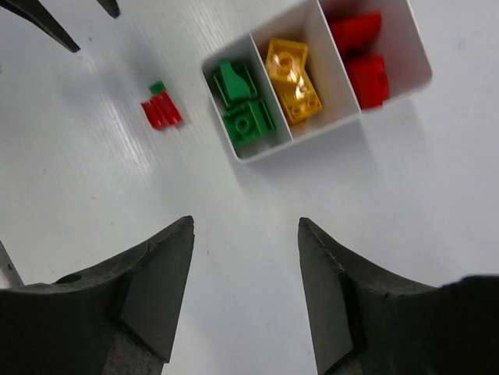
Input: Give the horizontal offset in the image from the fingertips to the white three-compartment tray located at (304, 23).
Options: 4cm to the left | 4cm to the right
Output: 4cm to the right
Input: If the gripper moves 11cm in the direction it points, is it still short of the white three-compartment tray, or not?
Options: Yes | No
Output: Yes
